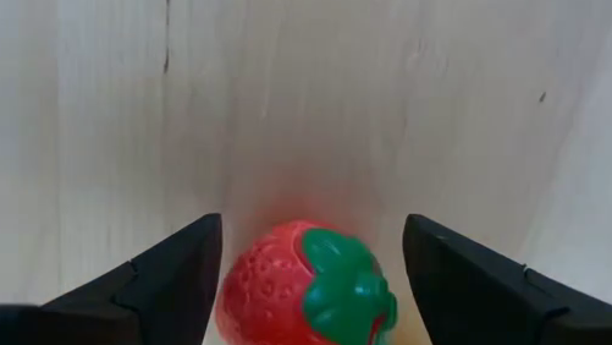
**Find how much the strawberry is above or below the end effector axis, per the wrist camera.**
0.6 cm down

